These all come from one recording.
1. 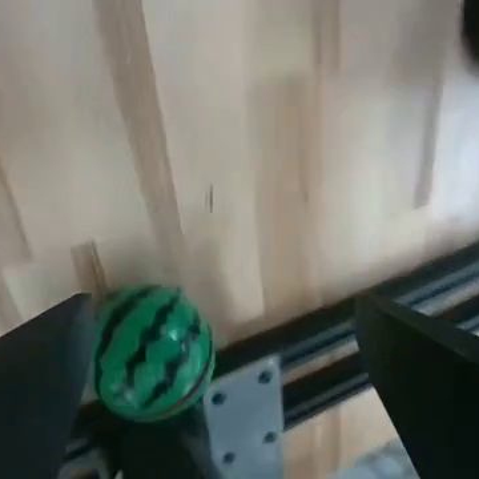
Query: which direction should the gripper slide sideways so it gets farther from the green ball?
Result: right
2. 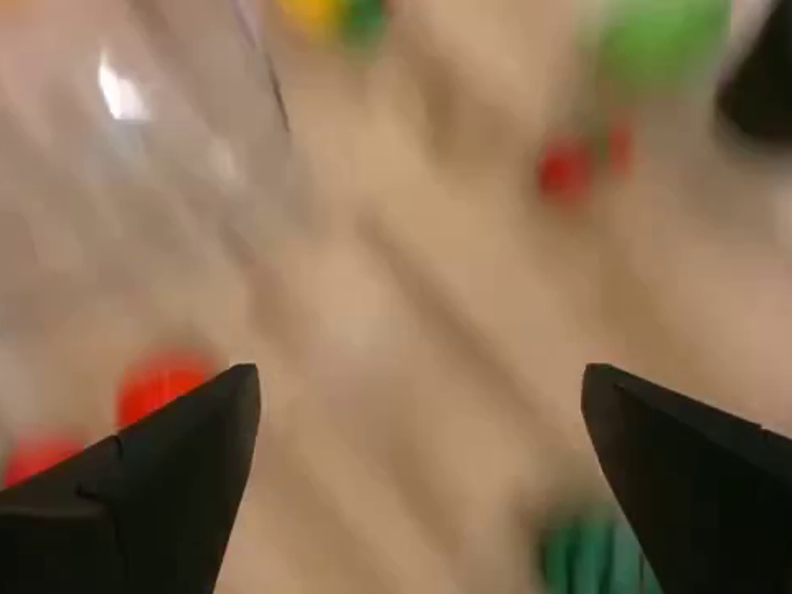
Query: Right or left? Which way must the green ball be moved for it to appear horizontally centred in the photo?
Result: left
